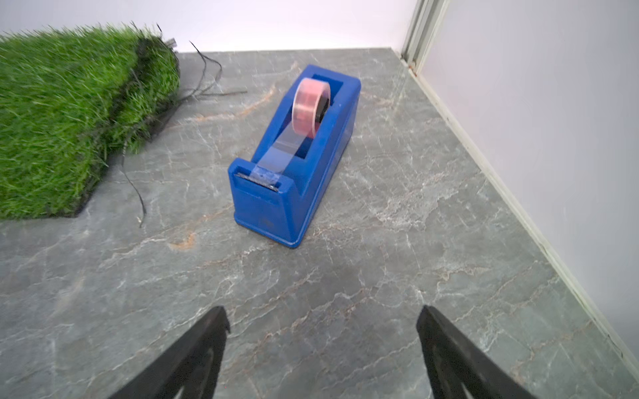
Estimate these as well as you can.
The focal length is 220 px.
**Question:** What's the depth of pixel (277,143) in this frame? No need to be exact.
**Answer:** approximately 0.18 m

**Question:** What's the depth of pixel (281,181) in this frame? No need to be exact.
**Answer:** approximately 0.15 m

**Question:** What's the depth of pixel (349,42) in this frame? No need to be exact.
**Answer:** approximately 0.39 m

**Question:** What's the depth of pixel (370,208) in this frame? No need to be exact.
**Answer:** approximately 0.22 m

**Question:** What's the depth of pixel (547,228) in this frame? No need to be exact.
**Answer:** approximately 0.22 m

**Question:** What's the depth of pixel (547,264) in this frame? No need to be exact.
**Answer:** approximately 0.20 m

